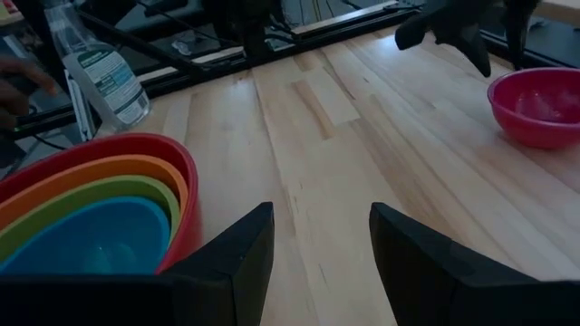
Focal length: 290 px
Q: 70 cm — is the spray bottle @ (100, 67) closer than that to the camera? Format: JSON
A: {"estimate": true}
Q: 21 cm — is pixel (172, 165) closer than that to the camera? Format: JSON
A: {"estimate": false}
Q: 110 cm — is pixel (419, 62) closer than that to the camera? Format: JSON
A: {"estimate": true}
Q: 26 cm — is pixel (315, 179) closer than that to the camera? Format: JSON
A: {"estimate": false}
Q: 60 cm — is pixel (371, 311) closer than that to the camera? Format: JSON
A: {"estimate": true}
Q: 40 cm — is pixel (256, 73) closer than that to the camera? Format: JSON
A: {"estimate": false}
Q: Let me know the depth of pixel (369, 312). (in cm) Format: JSON
A: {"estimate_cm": 22.8}
Q: Work out how far pixel (163, 37) is from the camera's viewpoint. (in cm) Format: JSON
A: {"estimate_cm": 102.1}
